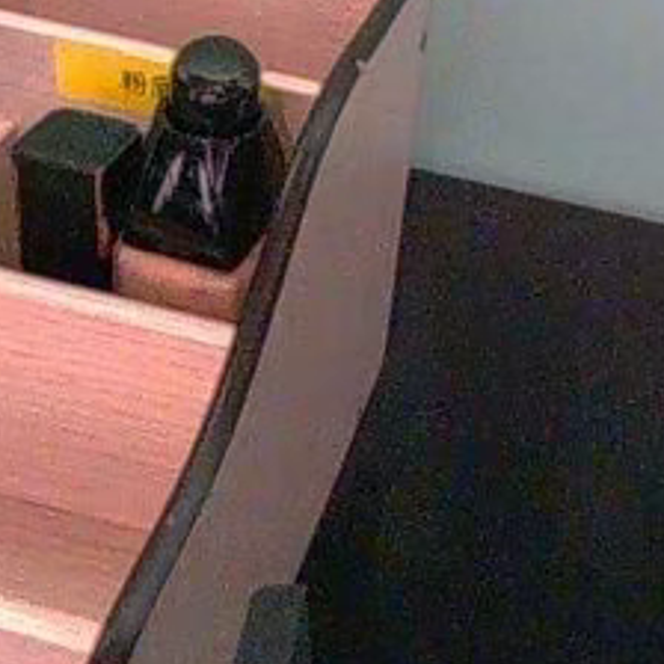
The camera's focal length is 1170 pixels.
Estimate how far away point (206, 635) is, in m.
0.216
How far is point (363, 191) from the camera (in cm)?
27.2
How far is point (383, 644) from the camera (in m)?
0.288
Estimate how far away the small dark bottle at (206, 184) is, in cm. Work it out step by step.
Actual span ~ 4.2 cm
Edges: (186, 258), (245, 50)
Span in pixels = sqrt((245 - 186)**2 + (258 - 50)**2) = 216 px
Distance = focal length * actual span / span in pixels = 1170 * 4.2 / 216 = 22.8 cm
